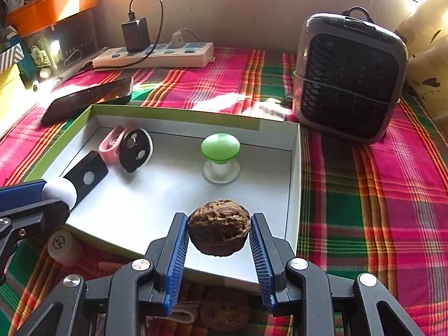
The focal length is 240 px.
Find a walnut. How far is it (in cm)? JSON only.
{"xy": [219, 225], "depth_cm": 10.3}
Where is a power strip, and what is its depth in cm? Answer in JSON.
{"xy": [194, 54], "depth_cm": 37.4}
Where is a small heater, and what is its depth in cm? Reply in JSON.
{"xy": [350, 63], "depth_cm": 18.0}
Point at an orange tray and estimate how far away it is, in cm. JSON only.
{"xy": [42, 13], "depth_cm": 33.4}
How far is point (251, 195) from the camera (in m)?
0.194
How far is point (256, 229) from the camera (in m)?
0.102
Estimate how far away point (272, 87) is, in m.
0.331
